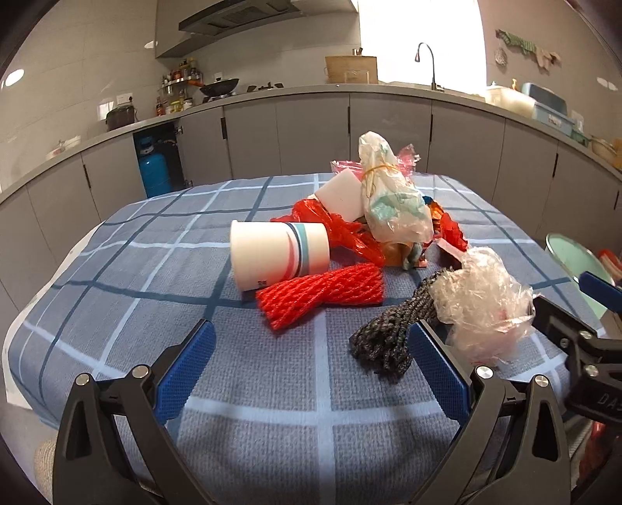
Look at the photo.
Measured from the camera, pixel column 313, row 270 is 218 millimetres away.
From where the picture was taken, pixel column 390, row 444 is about 108 millimetres away.
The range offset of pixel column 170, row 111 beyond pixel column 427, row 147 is 407 millimetres.
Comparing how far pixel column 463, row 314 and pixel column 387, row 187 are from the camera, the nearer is pixel column 463, row 314.
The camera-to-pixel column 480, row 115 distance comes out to 835 millimetres.
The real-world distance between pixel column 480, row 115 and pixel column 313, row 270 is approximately 1280 millimetres.
